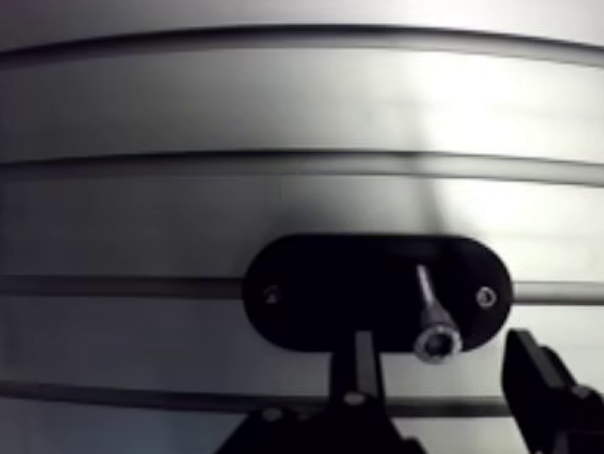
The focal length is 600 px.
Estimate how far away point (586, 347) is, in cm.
24.0
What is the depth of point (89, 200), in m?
0.228
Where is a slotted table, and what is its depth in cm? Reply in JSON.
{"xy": [151, 202], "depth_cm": 22.8}
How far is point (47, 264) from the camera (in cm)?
23.3
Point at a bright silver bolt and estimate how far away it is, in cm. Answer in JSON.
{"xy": [432, 326], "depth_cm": 19.1}
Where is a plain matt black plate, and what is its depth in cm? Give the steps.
Location: (304, 295)
Opposite edges: (242, 293), (514, 301)
Span in pixels = √((514 - 242)² + (301 - 293)²) = 272 px
Physical span ≈ 10.6 cm
Depth = focal length × physical span / span in pixels = 600 × 10.6 / 272 = 23.4 cm
